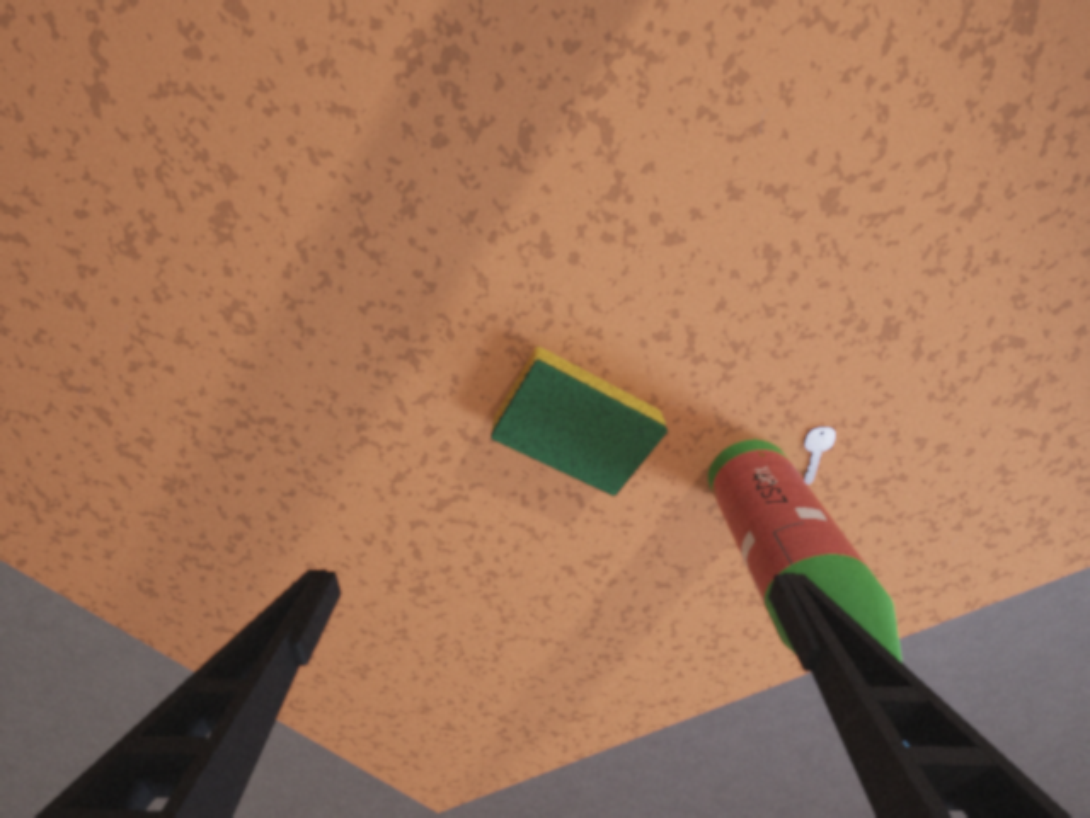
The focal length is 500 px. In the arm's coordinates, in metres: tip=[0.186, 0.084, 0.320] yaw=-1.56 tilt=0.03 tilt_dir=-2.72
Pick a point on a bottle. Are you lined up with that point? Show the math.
Bottle: at (794, 537)
Going straight down, the gripper lands at: (549, 269)
Gap right in the image ≈ 0.143 m
Gap up in the image ≈ -0.133 m
Image right, in the arm's axes = (cos(yaw), sin(yaw)) = (cos(-1.56), sin(-1.56)) = (0.011, -1.000)
Image up, in the arm's axes = (-sin(yaw), cos(yaw)) = (1.000, 0.011)
Move = gap right · image right + gap up · image up = 0.143 · (0.011, -1.000) + (-0.133) · (1.000, 0.011) = (-0.131, -0.144) m
Goal = tip + move = (0.186, 0.084) + (-0.131, -0.144) = (0.055, -0.060) m
Distance to move = √((-0.131)² + (-0.144)²) = 0.195 m
Lined up (within 0.02 m)? 0.195 ≥ 0.02, so no
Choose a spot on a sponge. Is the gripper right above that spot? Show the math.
Sponge: at (578, 423)
Going straight down, the gripper lands at: (549, 269)
Gap right in the image ≈ 0.019 m
Gap up in the image ≈ -0.098 m
Image right, in the arm's axes = (cos(yaw), sin(yaw)) = (cos(-1.56), sin(-1.56)) = (0.011, -1.000)
Image up, in the arm's axes = (-sin(yaw), cos(yaw)) = (1.000, 0.011)
Move = gap right · image right + gap up · image up = 0.019 · (0.011, -1.000) + (-0.098) · (1.000, 0.011) = (-0.098, -0.020) m
Goal = tip + move = (0.186, 0.084) + (-0.098, -0.020) = (0.088, 0.064) m
Distance to move = √((-0.098)² + (-0.020)²) = 0.100 m
Lined up (within 0.02 m)? 0.100 ≥ 0.02, so no
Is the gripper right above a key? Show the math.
Key: at (816, 447)
Going straight down, the gripper lands at: (549, 269)
Gap right in the image ≈ 0.204 m
Gap up in the image ≈ -0.135 m
Image right, in the arm's axes = (cos(yaw), sin(yaw)) = (cos(-1.56), sin(-1.56)) = (0.011, -1.000)
Image up, in the arm's axes = (-sin(yaw), cos(yaw)) = (1.000, 0.011)
Move = gap right · image right + gap up · image up = 0.204 · (0.011, -1.000) + (-0.135) · (1.000, 0.011) = (-0.133, -0.205) m
Goal = tip + move = (0.186, 0.084) + (-0.133, -0.205) = (0.053, -0.121) m
Distance to move = √((-0.133)² + (-0.205)²) = 0.244 m
Lined up (within 0.02 m)? 0.244 ≥ 0.02, so no
